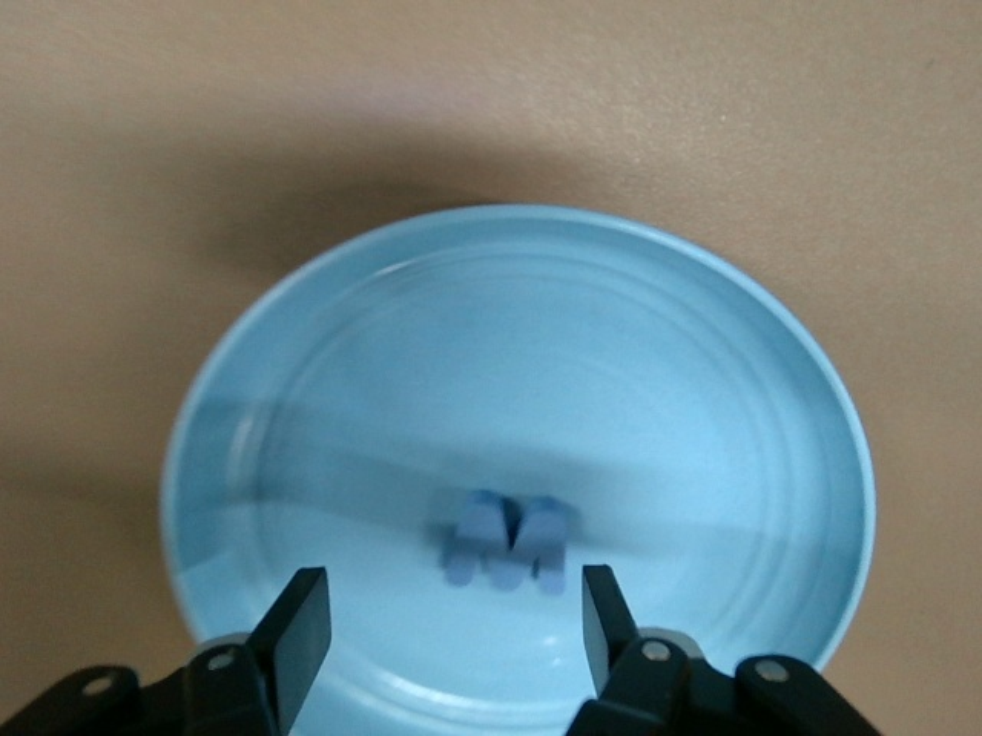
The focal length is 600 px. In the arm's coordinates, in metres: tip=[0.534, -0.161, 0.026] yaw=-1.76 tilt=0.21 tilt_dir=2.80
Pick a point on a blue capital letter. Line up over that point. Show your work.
Blue capital letter: pixel (502, 542)
Spot straight below the gripper: (459, 549)
Offset right in the picture: about 0.013 m
Offset up in the picture: about 0.002 m
Picture right, in the arm's axes = (cos(yaw), sin(yaw)) = (cos(-1.76), sin(-1.76)) = (-0.188, -0.982)
Picture up, in the arm's axes = (-sin(yaw), cos(yaw)) = (0.982, -0.188)
Move = offset right * picture right + offset up * picture up = 0.013 * (-0.188, -0.982) + 0.002 * (0.982, -0.188) = (0.000, -0.013) m
Goal = tip + move = (0.534, -0.161) + (0.000, -0.013) = (0.534, -0.174) m
Distance to move = sqrt(0.000^2 + (-0.013)^2) = 0.013 m
Lined up already (within 0.02 m)? 0.013 < 0.02, so yes
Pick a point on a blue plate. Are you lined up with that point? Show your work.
Blue plate: pixel (721, 397)
Spot straight below the gripper: (459, 549)
Offset right in the picture: about 0.075 m
Offset up in the picture: about 0.047 m
Picture right, in the arm's axes = (cos(yaw), sin(yaw)) = (cos(-1.76), sin(-1.76)) = (-0.188, -0.982)
Picture up, in the arm's axes = (-sin(yaw), cos(yaw)) = (0.982, -0.188)
Move = offset right * picture right + offset up * picture up = 0.075 * (-0.188, -0.982) + 0.047 * (0.982, -0.188) = (0.032, -0.082) m
Goal = tip + move = (0.534, -0.161) + (0.032, -0.082) = (0.566, -0.243) m
Distance to move = sqrt(0.032^2 + (-0.082)^2) = 0.088 m
Lined up (within 0.02 m)? 0.088 >= 0.02, so no
